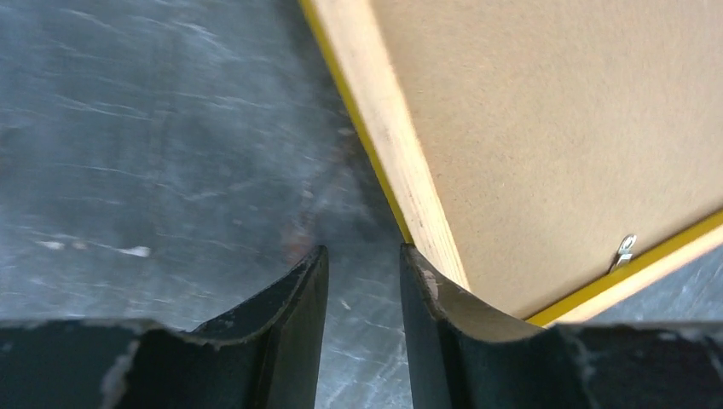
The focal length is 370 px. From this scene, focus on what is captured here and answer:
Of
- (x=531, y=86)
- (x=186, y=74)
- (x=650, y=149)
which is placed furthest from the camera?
(x=650, y=149)

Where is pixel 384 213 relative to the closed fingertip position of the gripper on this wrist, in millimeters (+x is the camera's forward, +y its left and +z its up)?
(3, -9, 15)

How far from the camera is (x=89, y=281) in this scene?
0.425 ft

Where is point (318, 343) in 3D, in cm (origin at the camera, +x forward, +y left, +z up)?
(11.8, 1.6, -4.4)

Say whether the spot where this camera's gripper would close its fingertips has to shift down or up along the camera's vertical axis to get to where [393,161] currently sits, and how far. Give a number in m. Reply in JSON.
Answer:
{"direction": "up", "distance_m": 0.034}

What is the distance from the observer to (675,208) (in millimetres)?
197

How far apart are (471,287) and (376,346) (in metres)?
0.055

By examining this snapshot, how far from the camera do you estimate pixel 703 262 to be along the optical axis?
0.236 m

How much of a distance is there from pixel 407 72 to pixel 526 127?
0.189 feet

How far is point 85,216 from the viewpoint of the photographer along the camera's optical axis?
12.0 cm

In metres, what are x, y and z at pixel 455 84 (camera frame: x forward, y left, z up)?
(0.132, -0.032, 0.044)

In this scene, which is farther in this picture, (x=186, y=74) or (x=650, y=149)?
(x=650, y=149)

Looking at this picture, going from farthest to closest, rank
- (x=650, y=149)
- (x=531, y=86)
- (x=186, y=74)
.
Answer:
1. (x=650, y=149)
2. (x=531, y=86)
3. (x=186, y=74)

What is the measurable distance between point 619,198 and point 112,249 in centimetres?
22.2

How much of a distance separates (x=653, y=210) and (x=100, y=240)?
0.826 feet

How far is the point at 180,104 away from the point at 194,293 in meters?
0.073

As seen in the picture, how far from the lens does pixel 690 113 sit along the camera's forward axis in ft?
0.563

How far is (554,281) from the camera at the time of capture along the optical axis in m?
0.195

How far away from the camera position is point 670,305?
247 millimetres

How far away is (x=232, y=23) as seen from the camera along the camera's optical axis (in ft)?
0.357

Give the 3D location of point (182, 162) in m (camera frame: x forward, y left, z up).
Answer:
(0.121, 0.061, 0.014)

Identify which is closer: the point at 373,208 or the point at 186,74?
the point at 186,74

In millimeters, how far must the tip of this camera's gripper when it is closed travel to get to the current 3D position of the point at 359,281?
21

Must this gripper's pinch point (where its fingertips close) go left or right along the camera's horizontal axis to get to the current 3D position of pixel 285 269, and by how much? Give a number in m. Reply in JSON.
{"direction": "left", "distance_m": 0.031}

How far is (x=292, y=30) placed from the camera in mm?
114

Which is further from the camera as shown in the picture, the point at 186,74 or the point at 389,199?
the point at 389,199
